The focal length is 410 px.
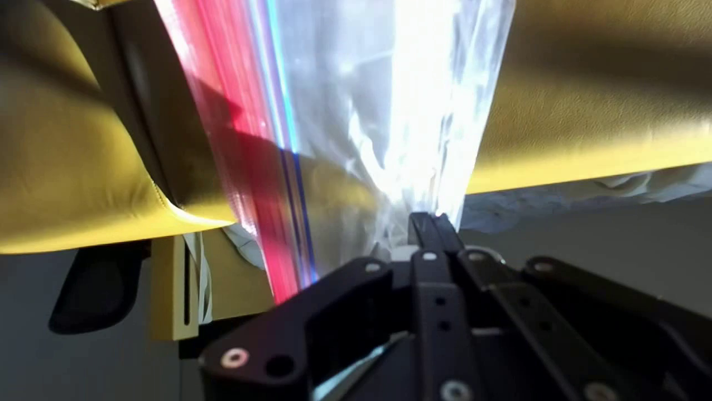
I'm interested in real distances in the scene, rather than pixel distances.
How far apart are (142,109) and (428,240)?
406mm

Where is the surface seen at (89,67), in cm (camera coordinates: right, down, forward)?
(-27.4, -13.7, 42.4)

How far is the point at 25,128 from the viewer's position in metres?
0.46

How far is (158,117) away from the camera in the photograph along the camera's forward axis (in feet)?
1.41

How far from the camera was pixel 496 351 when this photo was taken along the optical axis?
90mm

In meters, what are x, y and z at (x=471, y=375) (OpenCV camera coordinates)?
(0.020, 0.031, 0.072)

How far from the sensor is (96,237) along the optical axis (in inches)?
20.92

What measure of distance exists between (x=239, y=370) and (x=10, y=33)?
52.7cm

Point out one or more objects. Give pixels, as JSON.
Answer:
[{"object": "pinkish-red band", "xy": [239, 96]}]

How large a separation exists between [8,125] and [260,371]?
54.4cm

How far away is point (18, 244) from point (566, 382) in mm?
667

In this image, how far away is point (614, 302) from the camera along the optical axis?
0.342ft

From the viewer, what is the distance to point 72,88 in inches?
16.91

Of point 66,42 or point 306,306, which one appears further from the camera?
point 66,42

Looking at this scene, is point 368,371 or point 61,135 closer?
point 368,371

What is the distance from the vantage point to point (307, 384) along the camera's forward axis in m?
0.09

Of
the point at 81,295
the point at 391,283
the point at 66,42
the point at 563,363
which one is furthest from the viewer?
the point at 81,295

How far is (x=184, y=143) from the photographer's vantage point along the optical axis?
427mm
